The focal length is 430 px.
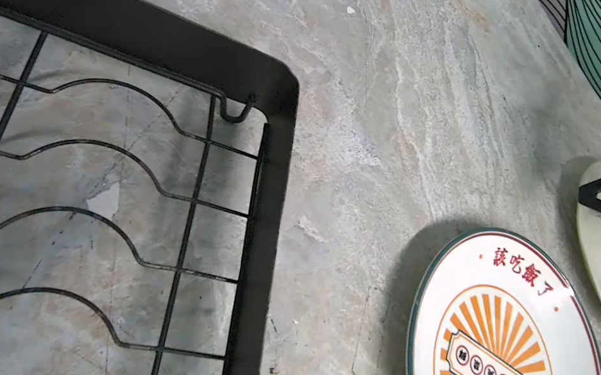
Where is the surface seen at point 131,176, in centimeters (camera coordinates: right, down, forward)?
(-9.0, -0.7, 25.6)

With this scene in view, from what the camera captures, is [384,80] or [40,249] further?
[384,80]

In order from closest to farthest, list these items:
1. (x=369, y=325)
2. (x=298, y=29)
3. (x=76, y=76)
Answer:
(x=76, y=76) < (x=369, y=325) < (x=298, y=29)

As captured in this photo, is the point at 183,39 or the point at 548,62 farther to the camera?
the point at 548,62

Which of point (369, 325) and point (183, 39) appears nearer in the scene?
point (183, 39)

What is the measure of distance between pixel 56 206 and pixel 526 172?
1.267 feet

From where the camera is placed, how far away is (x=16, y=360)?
0.22 metres

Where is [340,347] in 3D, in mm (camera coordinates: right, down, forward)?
(28, 95, 283)

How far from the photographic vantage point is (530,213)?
39.0 cm

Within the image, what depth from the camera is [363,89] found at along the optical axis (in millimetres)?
351

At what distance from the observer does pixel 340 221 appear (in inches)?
12.14

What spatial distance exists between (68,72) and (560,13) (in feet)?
2.02

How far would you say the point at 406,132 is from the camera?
1.168 ft

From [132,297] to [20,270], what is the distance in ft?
0.16

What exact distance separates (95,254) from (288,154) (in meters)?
0.11

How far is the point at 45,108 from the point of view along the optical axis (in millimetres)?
250

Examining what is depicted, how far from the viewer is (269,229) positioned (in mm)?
224

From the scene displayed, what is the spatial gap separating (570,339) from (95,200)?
0.37m

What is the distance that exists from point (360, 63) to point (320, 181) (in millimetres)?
112

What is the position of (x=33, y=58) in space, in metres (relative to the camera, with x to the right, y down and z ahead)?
(-0.137, -0.065, 0.245)

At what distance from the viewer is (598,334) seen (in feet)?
1.24

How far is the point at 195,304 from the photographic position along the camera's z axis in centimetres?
25.1

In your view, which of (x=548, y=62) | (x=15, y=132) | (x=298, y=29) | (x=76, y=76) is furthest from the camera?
(x=548, y=62)
